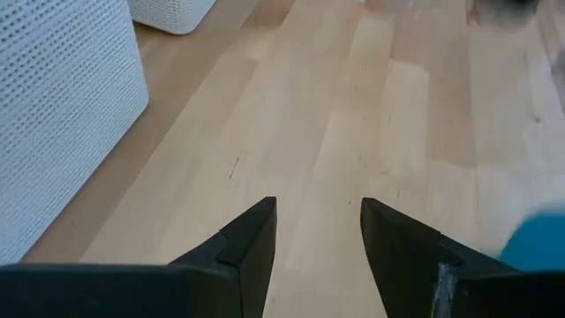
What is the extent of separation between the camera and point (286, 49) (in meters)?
0.335

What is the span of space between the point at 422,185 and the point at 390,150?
0.041 m

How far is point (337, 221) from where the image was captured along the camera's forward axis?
0.735 feet

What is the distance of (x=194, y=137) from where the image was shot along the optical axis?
26.1 centimetres

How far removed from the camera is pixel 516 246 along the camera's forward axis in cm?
21.8

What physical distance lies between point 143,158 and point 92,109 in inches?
2.30

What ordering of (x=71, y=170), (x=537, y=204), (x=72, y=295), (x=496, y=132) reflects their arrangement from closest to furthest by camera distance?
(x=72, y=295) → (x=71, y=170) → (x=537, y=204) → (x=496, y=132)

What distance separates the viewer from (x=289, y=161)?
9.93 inches

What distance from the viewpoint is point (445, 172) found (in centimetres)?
25.2

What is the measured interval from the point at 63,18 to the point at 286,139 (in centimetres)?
17.5

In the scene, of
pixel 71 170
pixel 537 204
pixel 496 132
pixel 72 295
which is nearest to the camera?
pixel 72 295

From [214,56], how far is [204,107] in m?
0.078

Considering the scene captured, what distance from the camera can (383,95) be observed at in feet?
0.992

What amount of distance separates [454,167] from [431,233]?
0.216 m

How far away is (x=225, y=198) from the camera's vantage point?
230 millimetres

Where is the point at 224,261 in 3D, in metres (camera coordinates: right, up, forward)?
(-0.013, -0.021, 0.061)

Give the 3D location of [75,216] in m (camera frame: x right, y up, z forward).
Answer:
(-0.158, -0.041, 0.213)

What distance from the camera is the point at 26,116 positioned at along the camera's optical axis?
0.154 meters

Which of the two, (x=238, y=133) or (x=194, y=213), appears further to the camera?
(x=238, y=133)

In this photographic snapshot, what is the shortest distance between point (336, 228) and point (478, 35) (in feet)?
1.112

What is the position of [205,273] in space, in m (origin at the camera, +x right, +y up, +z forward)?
(-0.012, -0.016, 0.042)

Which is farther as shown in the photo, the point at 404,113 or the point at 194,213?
the point at 404,113
